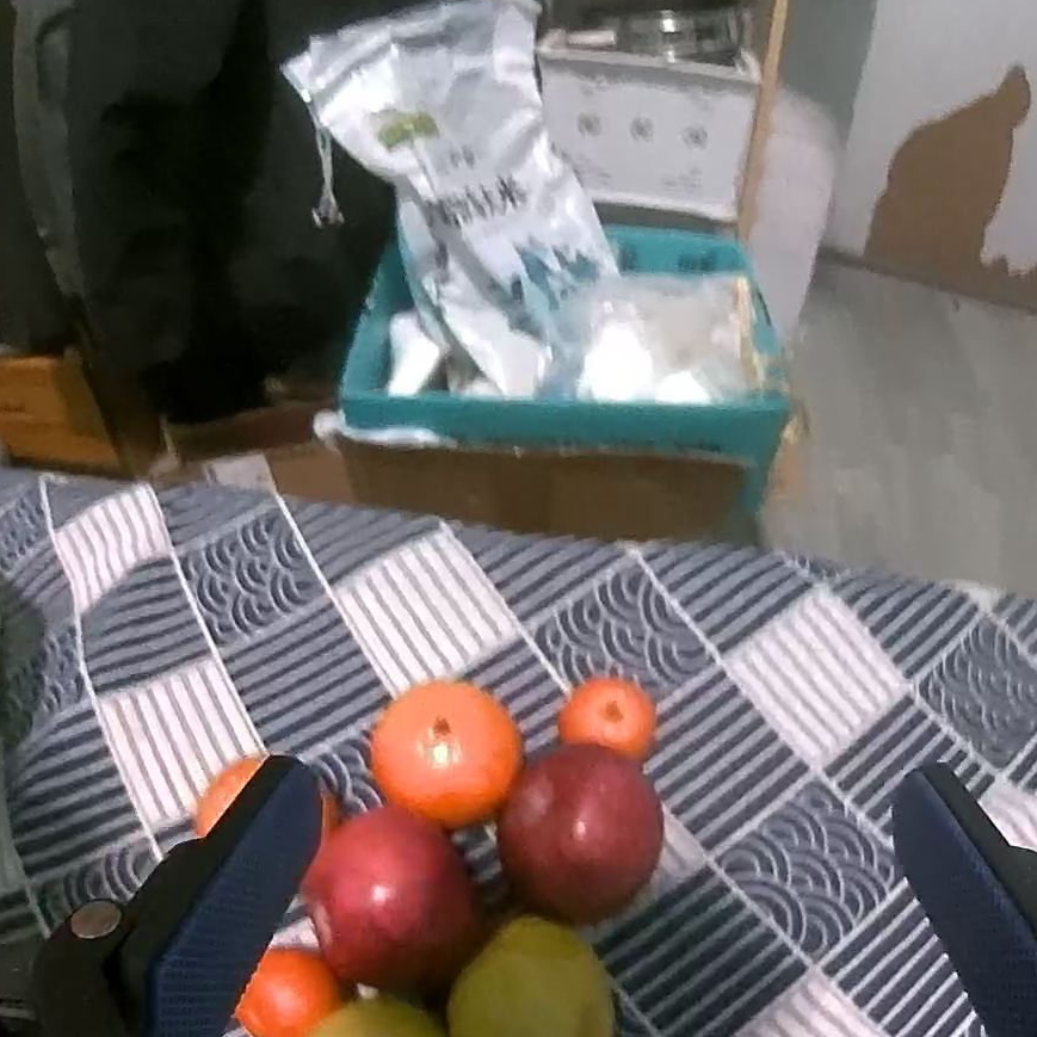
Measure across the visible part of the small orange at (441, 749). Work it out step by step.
Real span ~ 6.4 cm
Edges: (377, 721), (513, 780)
Span in the image = sqrt((513 - 377)**2 + (780 - 721)**2) = 148 px
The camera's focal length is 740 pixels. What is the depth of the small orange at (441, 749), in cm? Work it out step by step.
Distance = focal length * real span / span in the image = 740 * 6.4 / 148 = 32.0 cm
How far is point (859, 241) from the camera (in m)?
1.511
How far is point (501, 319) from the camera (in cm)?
58.9
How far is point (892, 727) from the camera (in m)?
0.366
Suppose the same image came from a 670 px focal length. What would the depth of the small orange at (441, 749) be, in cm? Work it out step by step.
Distance = focal length * real span / span in the image = 670 * 6.4 / 148 = 29.0 cm
